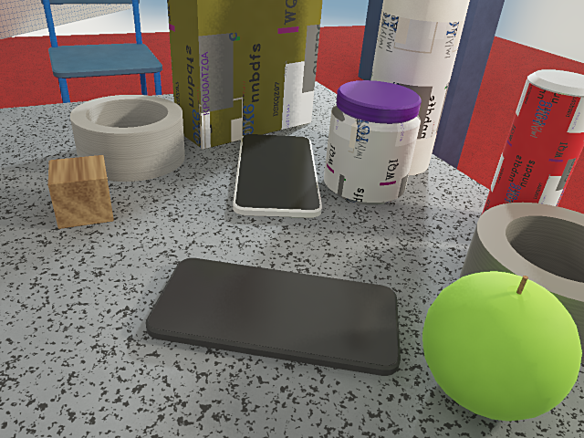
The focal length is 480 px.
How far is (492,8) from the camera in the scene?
5.484 ft

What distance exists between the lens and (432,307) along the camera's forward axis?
0.859 ft

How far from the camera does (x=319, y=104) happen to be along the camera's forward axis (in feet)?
2.17

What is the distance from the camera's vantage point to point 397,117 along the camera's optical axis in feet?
1.29

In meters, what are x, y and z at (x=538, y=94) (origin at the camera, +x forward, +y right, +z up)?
(0.341, 0.176, 0.089)

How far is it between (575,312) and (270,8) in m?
0.39

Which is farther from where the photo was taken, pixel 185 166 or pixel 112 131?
pixel 185 166

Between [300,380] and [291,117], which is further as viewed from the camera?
[291,117]

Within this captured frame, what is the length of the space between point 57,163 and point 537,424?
37.5cm

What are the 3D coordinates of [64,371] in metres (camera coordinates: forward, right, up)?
(0.266, -0.126, -0.085)

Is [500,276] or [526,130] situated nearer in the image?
[500,276]

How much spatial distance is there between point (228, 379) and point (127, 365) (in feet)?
0.19

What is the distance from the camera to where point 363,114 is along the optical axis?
1.296 ft

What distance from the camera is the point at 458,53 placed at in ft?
5.73

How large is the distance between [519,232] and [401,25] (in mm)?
207

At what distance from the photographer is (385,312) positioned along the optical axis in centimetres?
31.1

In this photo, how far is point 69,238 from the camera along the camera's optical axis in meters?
0.37
